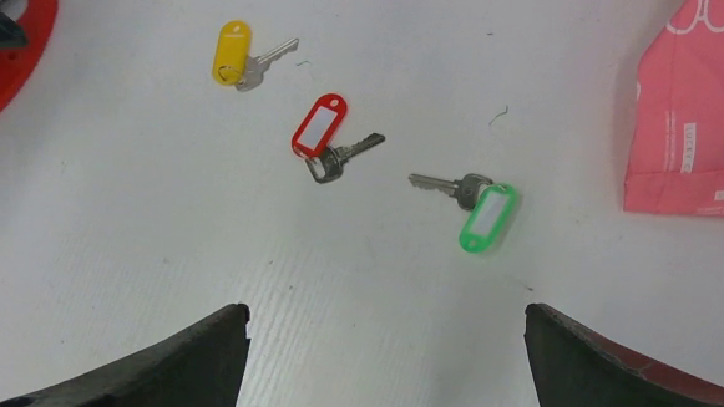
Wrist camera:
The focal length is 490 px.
<question>Would a gripper entering from the left border of the photo reach the yellow tag at pixel (x=233, y=47) sooner than one entering from the right border?
(a) no
(b) yes</question>
<answer>b</answer>
<question>If a robot asked for the leftmost of the red-tagged key at pixel (x=322, y=122) and the green-tagged key at pixel (x=487, y=222) picked the red-tagged key at pixel (x=322, y=122), did it make a mistake?
(a) yes
(b) no</question>
<answer>b</answer>
<question>In the camera view, does sliding the green-tagged key at pixel (x=487, y=222) toward the yellow tag at pixel (x=233, y=47) mean moving it left or right?
(a) right
(b) left</question>
<answer>b</answer>
<question>If the gripper slid straight sideways into the red-tagged key at pixel (x=322, y=122), which side of the red-tagged key at pixel (x=322, y=122), as the camera sees it, would take the hit, right or left?
(a) left
(b) right</question>
<answer>b</answer>
<question>Which of the green-tagged key at pixel (x=487, y=222) or the red-tagged key at pixel (x=322, y=122) sits with a smaller gap to the image's upper border?
(a) the red-tagged key
(b) the green-tagged key</question>
<answer>a</answer>
